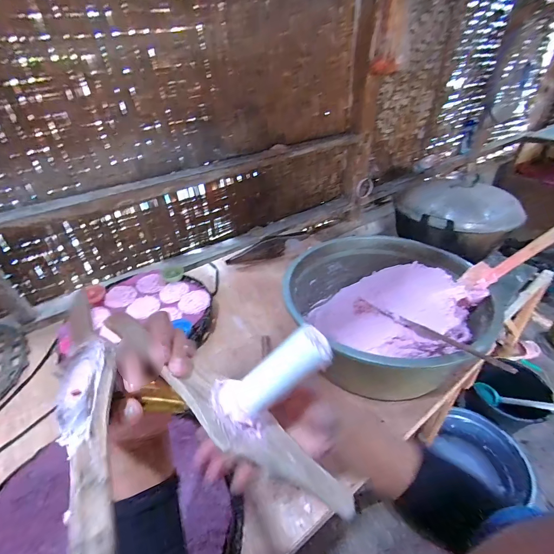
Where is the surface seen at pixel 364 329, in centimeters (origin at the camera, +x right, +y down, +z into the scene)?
(16.7, 10.0, 57.6)

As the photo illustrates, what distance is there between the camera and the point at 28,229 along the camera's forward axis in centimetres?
81.0

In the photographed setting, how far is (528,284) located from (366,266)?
0.873 meters

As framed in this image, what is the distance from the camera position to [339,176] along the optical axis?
128.4cm

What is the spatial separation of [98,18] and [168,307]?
0.710 metres

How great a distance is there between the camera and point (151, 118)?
34.06 inches

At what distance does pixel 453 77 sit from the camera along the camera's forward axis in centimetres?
140.4

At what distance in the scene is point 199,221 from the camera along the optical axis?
3.462ft

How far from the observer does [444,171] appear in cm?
174.2

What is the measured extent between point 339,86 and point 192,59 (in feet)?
1.703

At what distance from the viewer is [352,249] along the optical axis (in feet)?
2.580

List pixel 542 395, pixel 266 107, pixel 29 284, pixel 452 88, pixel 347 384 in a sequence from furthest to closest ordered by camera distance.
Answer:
pixel 452 88
pixel 542 395
pixel 266 107
pixel 29 284
pixel 347 384

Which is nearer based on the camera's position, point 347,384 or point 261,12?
point 347,384

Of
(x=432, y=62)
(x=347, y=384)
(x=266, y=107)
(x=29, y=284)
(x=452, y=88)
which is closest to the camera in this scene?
(x=347, y=384)

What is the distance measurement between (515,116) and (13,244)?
7.989ft

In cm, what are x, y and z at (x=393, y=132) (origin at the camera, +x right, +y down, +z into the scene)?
(52.7, -65.2, 138.0)

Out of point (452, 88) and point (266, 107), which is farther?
point (452, 88)

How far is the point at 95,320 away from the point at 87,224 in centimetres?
33.4

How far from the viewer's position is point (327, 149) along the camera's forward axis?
1204 mm

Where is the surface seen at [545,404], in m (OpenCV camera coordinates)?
(1.009, 0.479, 1.137)

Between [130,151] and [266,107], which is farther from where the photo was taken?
[266,107]

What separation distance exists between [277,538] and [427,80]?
1.640 meters

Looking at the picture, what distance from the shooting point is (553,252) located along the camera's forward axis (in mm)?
1787
